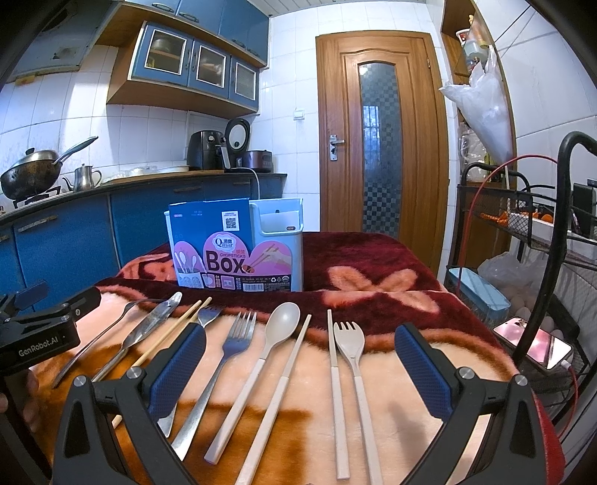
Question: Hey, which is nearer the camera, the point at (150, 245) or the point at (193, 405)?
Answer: point at (193, 405)

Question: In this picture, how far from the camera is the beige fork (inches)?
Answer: 6.5

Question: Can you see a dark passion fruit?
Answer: no

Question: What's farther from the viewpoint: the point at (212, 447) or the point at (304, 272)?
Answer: point at (304, 272)

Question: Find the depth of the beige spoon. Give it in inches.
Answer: 7.1

